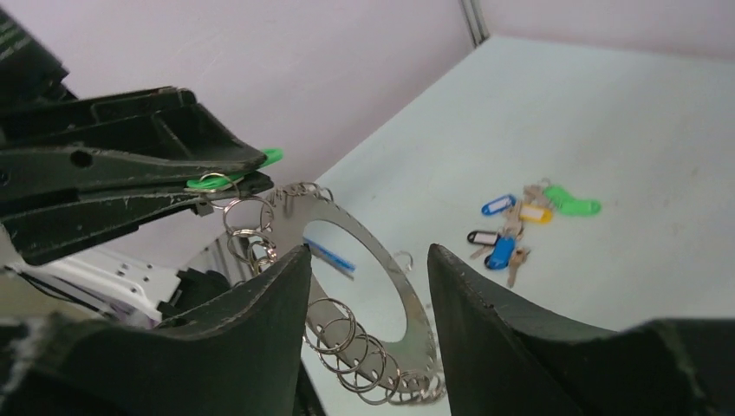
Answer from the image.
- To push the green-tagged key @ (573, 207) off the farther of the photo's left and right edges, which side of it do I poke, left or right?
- right
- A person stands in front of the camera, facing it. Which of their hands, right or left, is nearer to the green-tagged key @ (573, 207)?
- left
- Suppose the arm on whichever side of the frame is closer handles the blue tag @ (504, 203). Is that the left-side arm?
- no
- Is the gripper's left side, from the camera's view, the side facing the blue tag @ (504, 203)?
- no
